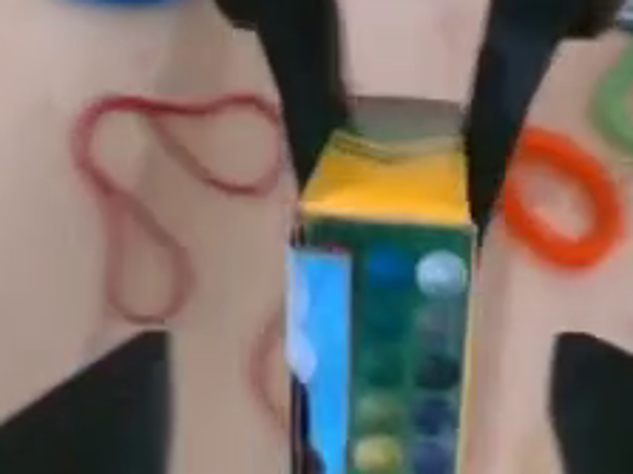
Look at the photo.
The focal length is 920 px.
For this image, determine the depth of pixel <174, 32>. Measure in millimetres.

About 334 mm from the camera.

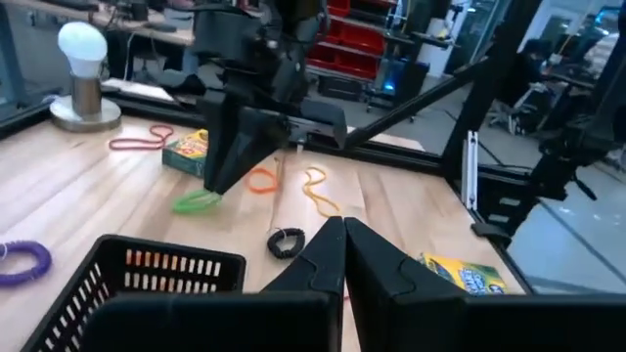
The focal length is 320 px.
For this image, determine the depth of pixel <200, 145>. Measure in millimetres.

About 493 mm from the camera.

